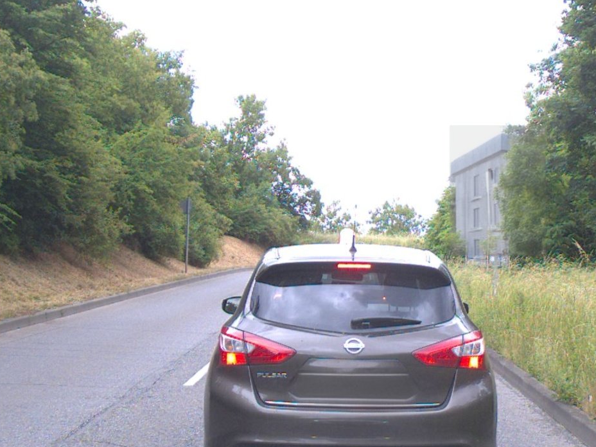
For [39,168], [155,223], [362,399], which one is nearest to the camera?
[362,399]

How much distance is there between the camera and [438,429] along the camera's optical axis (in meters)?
5.69

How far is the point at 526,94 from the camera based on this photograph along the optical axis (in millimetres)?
47264

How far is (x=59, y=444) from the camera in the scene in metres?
8.08

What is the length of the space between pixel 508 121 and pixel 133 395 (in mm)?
39019

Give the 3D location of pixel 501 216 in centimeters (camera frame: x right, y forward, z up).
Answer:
(435, 2196, 13)

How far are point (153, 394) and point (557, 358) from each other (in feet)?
13.7

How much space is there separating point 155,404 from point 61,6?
1815cm

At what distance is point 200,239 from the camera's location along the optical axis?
163ft

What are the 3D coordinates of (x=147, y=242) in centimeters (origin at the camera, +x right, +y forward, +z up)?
(-606, 4259, -74)

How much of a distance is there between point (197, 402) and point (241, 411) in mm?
4563

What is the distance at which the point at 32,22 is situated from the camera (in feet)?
80.8

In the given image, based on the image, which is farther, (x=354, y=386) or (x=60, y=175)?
(x=60, y=175)

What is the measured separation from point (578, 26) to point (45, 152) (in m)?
15.7

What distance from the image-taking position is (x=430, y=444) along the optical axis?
5.65m

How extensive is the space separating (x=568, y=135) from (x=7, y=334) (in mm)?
22852

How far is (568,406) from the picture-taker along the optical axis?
950 centimetres

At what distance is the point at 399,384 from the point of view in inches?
225

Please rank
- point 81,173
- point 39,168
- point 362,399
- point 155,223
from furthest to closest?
point 155,223, point 81,173, point 39,168, point 362,399

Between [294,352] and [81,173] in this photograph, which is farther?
[81,173]

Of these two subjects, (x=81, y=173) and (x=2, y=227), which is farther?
(x=81, y=173)

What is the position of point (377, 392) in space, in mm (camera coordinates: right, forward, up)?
(449, 5787, -904)

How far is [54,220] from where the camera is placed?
2983 centimetres
